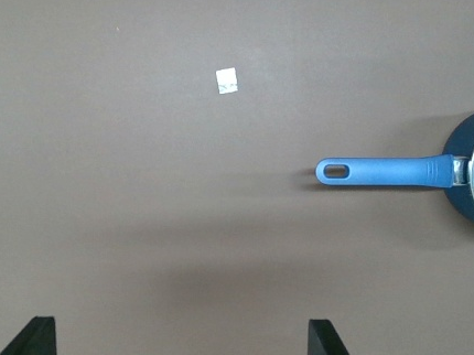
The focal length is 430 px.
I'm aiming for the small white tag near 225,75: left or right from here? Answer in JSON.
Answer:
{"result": "right"}
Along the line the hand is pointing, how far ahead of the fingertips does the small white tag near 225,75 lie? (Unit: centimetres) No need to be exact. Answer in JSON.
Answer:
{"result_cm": 41}
